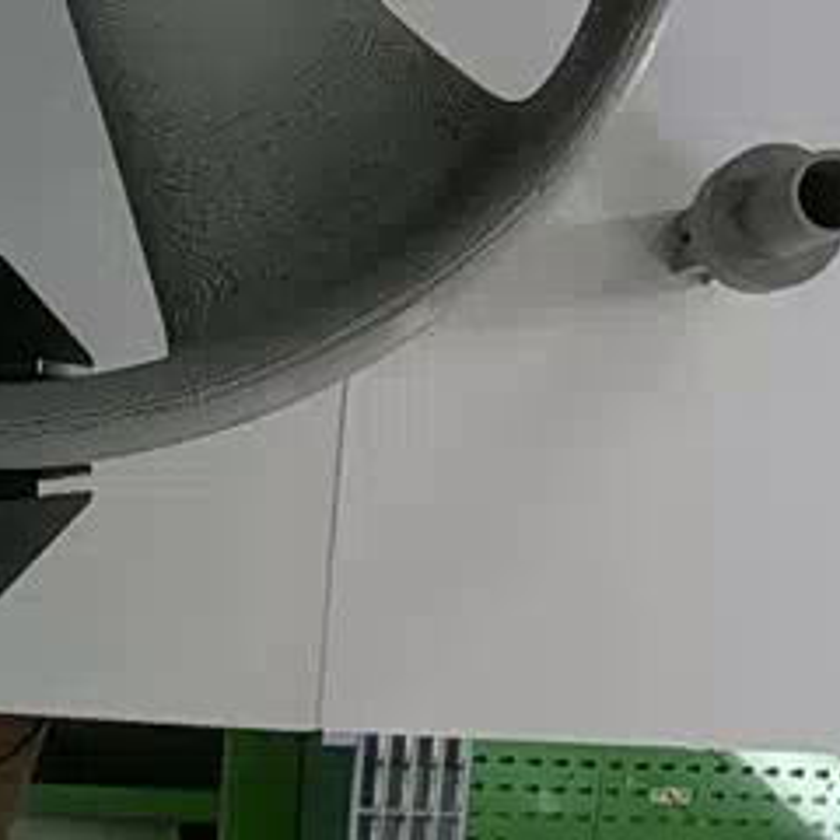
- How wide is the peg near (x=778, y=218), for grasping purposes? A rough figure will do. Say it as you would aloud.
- Seven centimetres
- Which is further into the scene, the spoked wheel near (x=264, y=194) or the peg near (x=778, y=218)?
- The peg
